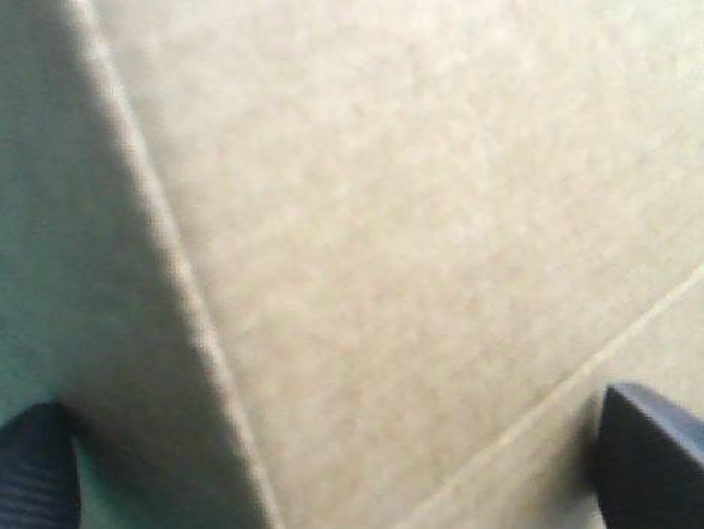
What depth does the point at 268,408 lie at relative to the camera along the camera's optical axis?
0.265 ft

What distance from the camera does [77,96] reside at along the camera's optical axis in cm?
6.8

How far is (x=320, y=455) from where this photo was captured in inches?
3.40

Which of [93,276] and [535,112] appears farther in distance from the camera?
[535,112]

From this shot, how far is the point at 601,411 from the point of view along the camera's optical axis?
12.2cm

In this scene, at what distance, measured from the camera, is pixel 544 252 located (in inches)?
4.34

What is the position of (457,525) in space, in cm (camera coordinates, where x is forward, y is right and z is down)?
(10.5, 1.5, 3.6)

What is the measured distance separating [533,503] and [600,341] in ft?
0.092

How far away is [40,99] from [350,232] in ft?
0.116

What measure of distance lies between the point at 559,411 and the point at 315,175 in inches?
2.39

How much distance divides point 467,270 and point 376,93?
0.091ft

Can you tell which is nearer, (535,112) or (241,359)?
(241,359)

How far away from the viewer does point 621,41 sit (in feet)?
0.382

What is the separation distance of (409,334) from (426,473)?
20 millimetres

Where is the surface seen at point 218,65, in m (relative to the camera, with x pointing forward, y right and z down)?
(0.072, -0.013, -0.019)

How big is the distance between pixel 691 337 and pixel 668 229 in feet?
0.079

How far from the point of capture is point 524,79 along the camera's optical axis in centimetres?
10.2

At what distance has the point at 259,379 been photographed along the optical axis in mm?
80

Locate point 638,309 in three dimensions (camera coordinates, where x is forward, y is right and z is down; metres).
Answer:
(0.130, 0.049, 0.008)

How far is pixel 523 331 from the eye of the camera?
0.358 feet
